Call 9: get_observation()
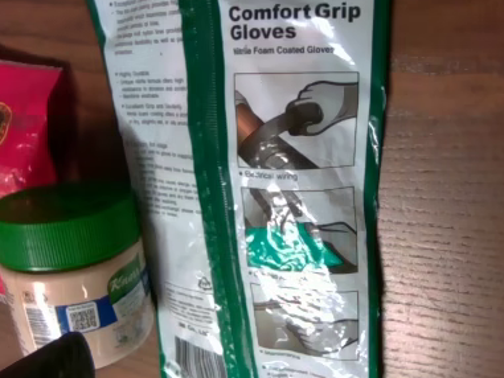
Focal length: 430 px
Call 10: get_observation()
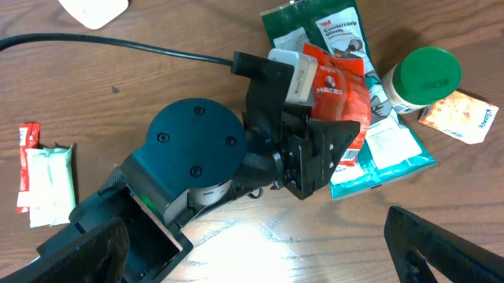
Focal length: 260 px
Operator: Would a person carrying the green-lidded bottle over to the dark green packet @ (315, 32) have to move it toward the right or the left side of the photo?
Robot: left
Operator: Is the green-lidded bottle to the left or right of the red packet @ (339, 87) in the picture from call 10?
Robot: right
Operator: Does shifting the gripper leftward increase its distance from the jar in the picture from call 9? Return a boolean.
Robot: false
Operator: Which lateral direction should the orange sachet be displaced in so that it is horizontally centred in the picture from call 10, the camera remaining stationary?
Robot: left
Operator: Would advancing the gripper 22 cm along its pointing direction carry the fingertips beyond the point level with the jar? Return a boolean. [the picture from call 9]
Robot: true
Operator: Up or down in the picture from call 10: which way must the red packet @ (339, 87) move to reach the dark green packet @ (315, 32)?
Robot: up
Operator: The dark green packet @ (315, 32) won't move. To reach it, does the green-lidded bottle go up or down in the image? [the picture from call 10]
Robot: up
